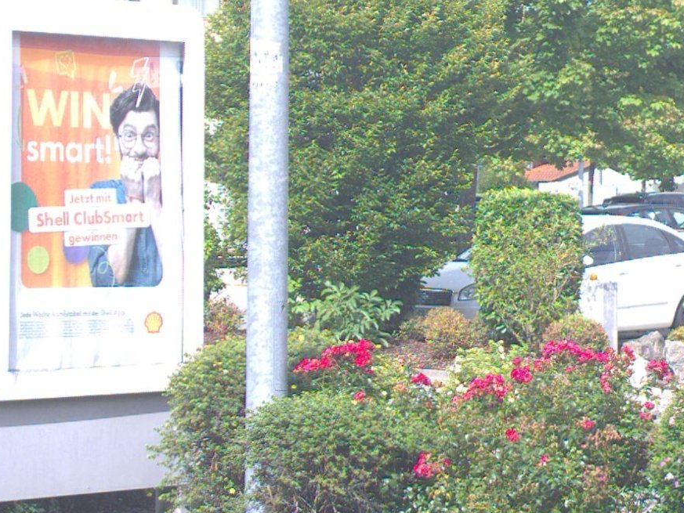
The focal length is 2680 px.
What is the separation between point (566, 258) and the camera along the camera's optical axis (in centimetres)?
2502

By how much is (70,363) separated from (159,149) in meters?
1.21

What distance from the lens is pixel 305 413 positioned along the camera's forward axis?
1172 cm

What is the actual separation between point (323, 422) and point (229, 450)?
145 cm

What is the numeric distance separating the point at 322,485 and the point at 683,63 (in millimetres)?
21550

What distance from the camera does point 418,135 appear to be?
2658 centimetres

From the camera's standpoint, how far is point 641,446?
1065 cm

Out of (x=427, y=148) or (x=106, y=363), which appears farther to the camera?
(x=427, y=148)

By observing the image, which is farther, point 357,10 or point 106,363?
point 357,10

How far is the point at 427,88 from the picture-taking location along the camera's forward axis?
2637 cm

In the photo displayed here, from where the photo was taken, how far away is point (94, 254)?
1345 cm

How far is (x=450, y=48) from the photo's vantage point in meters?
26.6

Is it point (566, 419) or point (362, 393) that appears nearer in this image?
point (566, 419)

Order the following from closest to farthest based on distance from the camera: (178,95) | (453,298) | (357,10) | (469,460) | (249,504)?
(469,460), (249,504), (178,95), (357,10), (453,298)

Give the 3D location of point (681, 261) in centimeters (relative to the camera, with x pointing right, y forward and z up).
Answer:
(379, 2988, -5)

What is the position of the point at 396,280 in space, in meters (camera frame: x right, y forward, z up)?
(0.55, 26.95, -0.24)

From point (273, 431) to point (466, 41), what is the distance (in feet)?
50.6

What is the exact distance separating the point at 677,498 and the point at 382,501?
1520 millimetres

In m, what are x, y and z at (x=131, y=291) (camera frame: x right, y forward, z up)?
(-1.06, 13.63, -0.18)

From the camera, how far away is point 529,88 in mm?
27565

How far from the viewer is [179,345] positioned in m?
13.9

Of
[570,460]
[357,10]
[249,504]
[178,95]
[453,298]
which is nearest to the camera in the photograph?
[570,460]

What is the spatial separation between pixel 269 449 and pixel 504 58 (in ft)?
52.1
